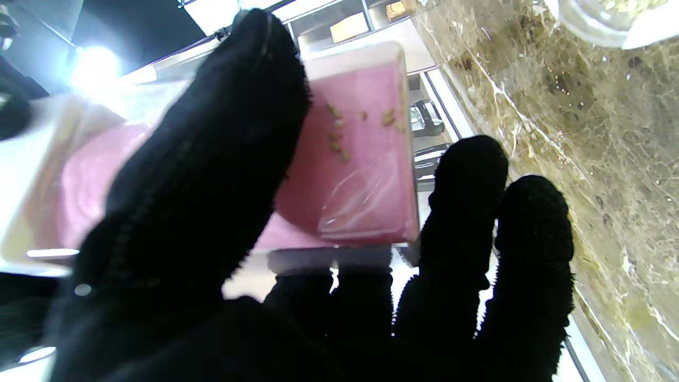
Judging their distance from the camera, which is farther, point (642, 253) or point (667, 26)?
point (642, 253)

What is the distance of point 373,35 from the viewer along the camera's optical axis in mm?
893

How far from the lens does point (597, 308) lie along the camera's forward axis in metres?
0.335

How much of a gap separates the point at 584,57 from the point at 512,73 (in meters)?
0.113

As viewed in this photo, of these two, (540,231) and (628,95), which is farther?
(628,95)

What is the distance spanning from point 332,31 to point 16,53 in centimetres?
157.7

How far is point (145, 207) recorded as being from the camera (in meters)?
0.050

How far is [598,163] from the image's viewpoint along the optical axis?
0.798ft

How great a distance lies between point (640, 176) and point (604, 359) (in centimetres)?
29.2

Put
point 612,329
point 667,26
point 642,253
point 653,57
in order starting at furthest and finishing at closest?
point 612,329 > point 642,253 > point 653,57 > point 667,26

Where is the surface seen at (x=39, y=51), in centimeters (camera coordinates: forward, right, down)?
(145.4, -156.4, -74.0)

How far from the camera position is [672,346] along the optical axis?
234 mm

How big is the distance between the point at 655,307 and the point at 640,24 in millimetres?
278

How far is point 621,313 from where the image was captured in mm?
290

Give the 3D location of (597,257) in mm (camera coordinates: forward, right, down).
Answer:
(299, 264, 65)

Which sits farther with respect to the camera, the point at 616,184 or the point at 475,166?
the point at 616,184

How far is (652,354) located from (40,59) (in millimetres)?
2350

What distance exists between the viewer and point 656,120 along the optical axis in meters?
0.179

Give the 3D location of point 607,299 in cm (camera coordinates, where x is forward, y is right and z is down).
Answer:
(30.8, 28.4, 11.2)

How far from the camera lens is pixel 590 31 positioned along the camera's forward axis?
0.100 metres

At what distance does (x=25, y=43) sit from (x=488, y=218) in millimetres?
2218

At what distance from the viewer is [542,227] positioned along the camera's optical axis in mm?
87

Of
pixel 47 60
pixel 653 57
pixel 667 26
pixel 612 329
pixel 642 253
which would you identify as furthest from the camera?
pixel 47 60
